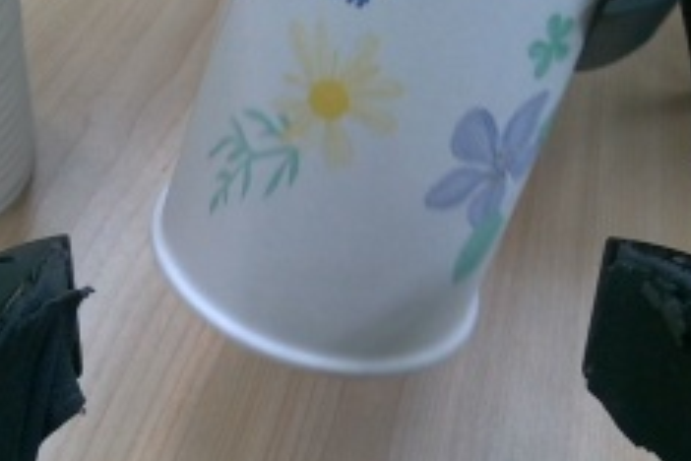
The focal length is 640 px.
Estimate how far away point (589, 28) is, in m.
0.09
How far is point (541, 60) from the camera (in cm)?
8.6
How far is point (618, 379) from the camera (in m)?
0.08
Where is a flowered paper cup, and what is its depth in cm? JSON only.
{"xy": [397, 48], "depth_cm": 8.3}
